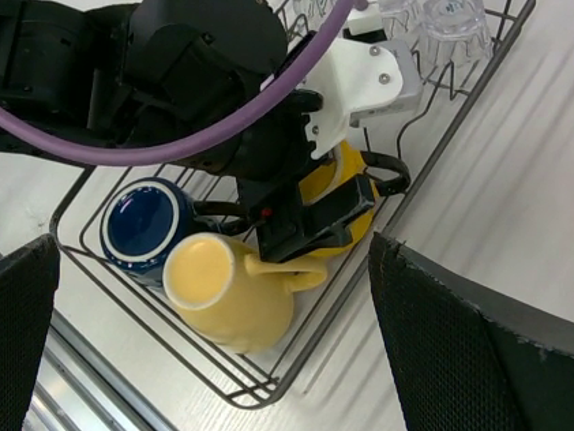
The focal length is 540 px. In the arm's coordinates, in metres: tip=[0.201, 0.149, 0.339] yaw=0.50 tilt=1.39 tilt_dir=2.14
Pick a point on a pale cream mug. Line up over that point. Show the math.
Pale cream mug: pixel (228, 288)
Spot straight below the gripper: (371, 388)
Offset right in the image: about -0.071 m
Offset up in the image: about 0.054 m
Image right, in the arm's axes = (cos(yaw), sin(yaw)) = (cos(0.50), sin(0.50)) = (0.878, 0.479)
Image up, in the arm's axes = (-sin(yaw), cos(yaw)) = (-0.479, 0.878)
Move = offset right * image right + offset up * image up = -0.071 * (0.878, 0.479) + 0.054 * (-0.479, 0.878) = (-0.088, 0.013) m
Goal = tip + move = (0.201, 0.149) + (-0.088, 0.013) = (0.113, 0.162) m
Length of the move = sqrt((-0.088)^2 + 0.013^2) = 0.089 m
Lined up before the move (within 0.02 m)? 0.089 >= 0.02, so no
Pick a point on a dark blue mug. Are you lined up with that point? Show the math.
Dark blue mug: pixel (142, 228)
Spot straight below the gripper: (371, 388)
Offset right in the image: about -0.150 m
Offset up in the image: about 0.117 m
Image right, in the arm's axes = (cos(yaw), sin(yaw)) = (cos(0.50), sin(0.50)) = (0.878, 0.479)
Image up, in the arm's axes = (-sin(yaw), cos(yaw)) = (-0.479, 0.878)
Move = offset right * image right + offset up * image up = -0.150 * (0.878, 0.479) + 0.117 * (-0.479, 0.878) = (-0.188, 0.031) m
Goal = tip + move = (0.201, 0.149) + (-0.188, 0.031) = (0.013, 0.180) m
Length of the move = sqrt((-0.188)^2 + 0.031^2) = 0.191 m
Lined up (within 0.02 m)? 0.191 >= 0.02, so no
